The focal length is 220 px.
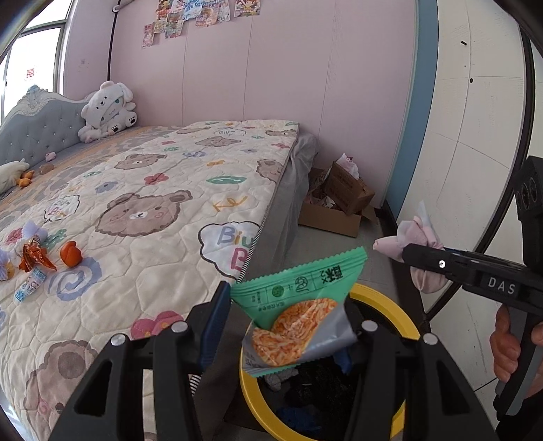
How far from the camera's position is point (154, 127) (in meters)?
1.695

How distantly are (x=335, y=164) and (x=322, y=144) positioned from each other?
296 mm

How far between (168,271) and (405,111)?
1682 millimetres

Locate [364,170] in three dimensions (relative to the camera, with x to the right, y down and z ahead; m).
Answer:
(0.714, -0.393, 1.528)

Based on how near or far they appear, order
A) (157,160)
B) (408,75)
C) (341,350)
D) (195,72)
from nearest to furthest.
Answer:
(341,350) < (157,160) < (408,75) < (195,72)

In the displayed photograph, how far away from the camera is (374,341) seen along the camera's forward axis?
0.062 metres

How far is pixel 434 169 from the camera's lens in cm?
81.6

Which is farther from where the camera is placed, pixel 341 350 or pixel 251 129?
pixel 251 129

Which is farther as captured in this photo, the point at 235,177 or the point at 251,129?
the point at 251,129

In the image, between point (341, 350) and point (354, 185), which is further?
point (354, 185)

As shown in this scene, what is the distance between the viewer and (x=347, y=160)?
4.142ft

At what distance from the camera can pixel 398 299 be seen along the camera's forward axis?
95.3 cm

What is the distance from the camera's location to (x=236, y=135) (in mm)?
1181

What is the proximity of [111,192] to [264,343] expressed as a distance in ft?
2.077

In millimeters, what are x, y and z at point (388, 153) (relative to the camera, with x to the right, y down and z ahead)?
(877, -517, 1399)

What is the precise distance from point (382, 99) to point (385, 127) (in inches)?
8.33

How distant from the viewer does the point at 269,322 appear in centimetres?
9.0

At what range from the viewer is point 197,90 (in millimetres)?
1524

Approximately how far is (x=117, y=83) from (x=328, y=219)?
2327 mm

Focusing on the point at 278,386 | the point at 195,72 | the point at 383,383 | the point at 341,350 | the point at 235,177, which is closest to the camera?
the point at 383,383

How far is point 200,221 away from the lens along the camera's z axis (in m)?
0.405

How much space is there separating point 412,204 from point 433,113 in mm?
545

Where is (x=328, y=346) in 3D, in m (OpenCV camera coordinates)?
(0.021, 0.046, 0.068)
